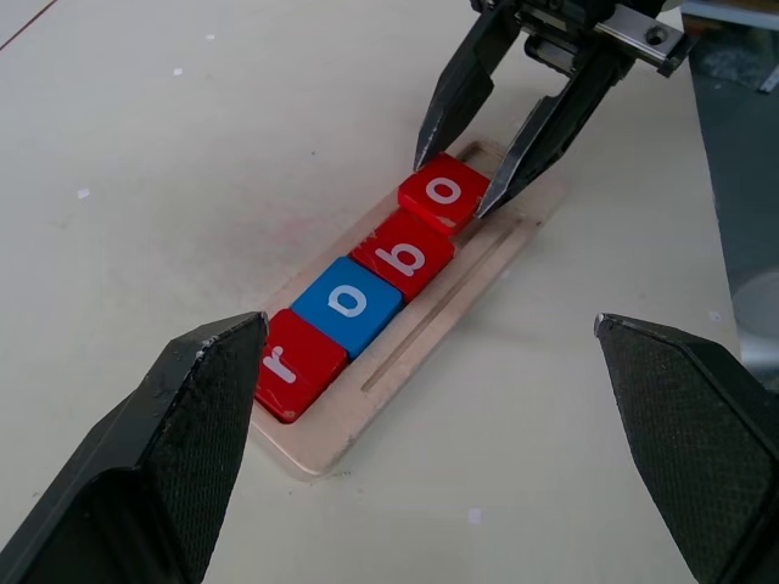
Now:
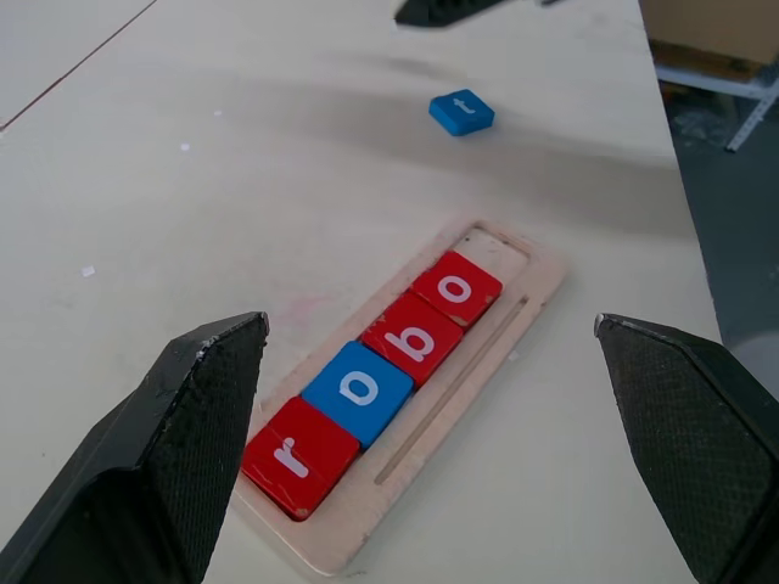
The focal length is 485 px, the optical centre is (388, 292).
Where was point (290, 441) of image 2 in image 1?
[279, 349]
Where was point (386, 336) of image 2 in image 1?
[377, 252]
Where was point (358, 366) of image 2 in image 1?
[347, 280]
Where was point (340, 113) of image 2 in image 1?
[336, 36]
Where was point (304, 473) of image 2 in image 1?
[292, 379]
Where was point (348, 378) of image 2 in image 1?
[337, 292]
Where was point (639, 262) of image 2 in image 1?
[642, 183]
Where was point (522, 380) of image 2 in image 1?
[514, 297]
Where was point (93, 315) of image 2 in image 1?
[87, 234]
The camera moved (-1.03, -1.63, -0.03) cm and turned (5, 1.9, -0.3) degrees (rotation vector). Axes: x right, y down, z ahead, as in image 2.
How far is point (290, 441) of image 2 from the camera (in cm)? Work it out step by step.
Same point in image 1: (279, 349)
Lens distortion: small
Corrected for the turn = (279, 349) rotated by (-5, -1.9, 0.3) degrees = (260, 392)
Disparity in y = 392 − 441 = -49 px
Pixels from centre = 392 − 292 = 100 px
Depth = (focal length × move down − pixels from centre × move ahead) / disparity = (485 × (-1.63) − 100 × (-0.03)) / (-49) = (-790.55 − (-3)) / (-49) = -787.55 / (-49) = 16.1 cm
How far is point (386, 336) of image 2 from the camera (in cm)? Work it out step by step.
Same point in image 1: (377, 252)
Lens distortion: small
Corrected for the turn = (377, 252) rotated by (-5, -1.9, 0.3) degrees = (361, 294)
Disparity in y = 294 − 336 = -42 px
Pixels from centre = 294 − 292 = 2 px
Depth = (focal length × move down − pixels from centre × move ahead) / disparity = (485 × (-1.63) − 2 × (-0.03)) / (-42) = (-790.55 − (-0.06)) / (-42) = -790.49 / (-42) = 18.8 cm
